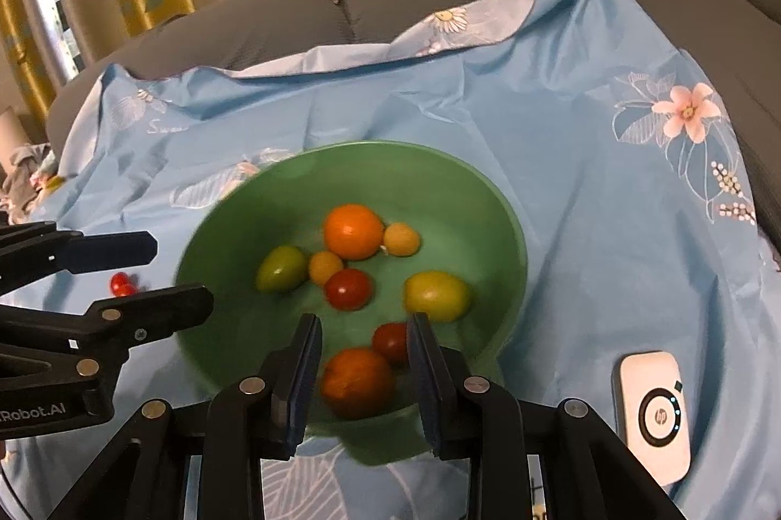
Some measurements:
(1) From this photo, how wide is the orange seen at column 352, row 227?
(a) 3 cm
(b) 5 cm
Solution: b
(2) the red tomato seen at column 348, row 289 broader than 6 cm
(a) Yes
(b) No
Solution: b
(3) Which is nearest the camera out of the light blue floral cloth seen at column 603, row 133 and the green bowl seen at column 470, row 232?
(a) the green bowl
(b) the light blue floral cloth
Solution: a
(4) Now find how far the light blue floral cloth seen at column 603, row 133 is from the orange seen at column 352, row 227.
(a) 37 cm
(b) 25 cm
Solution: a
